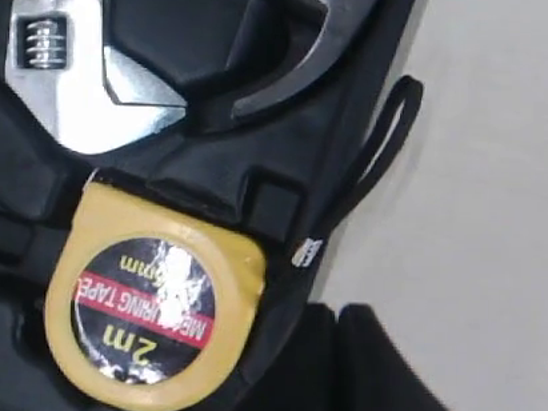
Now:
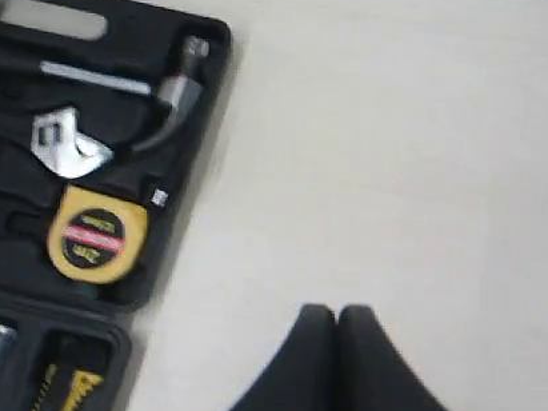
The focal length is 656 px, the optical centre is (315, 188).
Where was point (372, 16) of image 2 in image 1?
out of view
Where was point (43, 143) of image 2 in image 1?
[30, 63]
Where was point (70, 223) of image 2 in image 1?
[91, 269]
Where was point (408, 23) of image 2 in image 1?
out of view
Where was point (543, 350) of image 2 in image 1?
out of view
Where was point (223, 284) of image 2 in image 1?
hidden
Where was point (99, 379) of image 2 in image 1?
out of view
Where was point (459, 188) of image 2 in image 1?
out of view
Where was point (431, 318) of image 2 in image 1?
out of view
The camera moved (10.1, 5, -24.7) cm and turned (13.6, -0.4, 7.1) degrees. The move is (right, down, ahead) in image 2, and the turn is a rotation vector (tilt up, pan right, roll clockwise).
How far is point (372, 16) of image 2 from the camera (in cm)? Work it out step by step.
Match in image 1: out of view, so can't triangulate
Depth ≈ 50.2 cm
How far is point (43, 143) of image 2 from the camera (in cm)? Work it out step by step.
Match in image 1: (30, 63)
Lens distortion: small
Corrected for the turn = (30, 63) rotated by (-13.6, 0.4, -7.1) degrees = (35, 255)
Shift in y = 255 - 143 = 112 px
Pixels from centre = 255 - 188 = 67 px
Depth = (focal length × move down - pixels from centre × move ahead) / shift = (656 × 5 - 67 × (-24.7)) / 112 = (3280 - (-1654.9)) / 112 = 4934.9 / 112 = 44.1 cm
